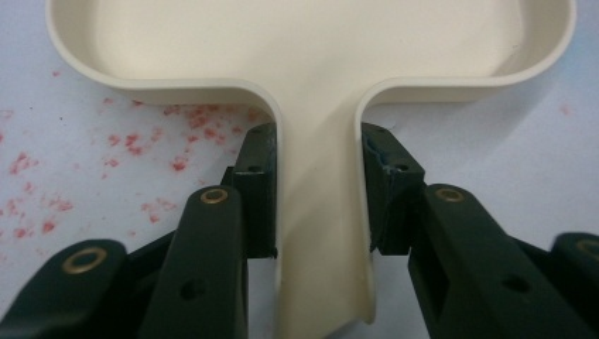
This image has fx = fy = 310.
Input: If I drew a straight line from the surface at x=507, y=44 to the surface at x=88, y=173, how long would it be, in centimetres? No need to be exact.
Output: 16 centimetres
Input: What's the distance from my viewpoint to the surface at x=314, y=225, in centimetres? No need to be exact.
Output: 10 centimetres
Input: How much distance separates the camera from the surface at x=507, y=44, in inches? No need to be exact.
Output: 4 inches
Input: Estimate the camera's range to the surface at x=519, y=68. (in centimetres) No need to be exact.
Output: 10 centimetres
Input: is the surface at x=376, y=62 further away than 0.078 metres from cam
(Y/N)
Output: Y
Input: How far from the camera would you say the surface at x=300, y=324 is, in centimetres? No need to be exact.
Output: 9 centimetres
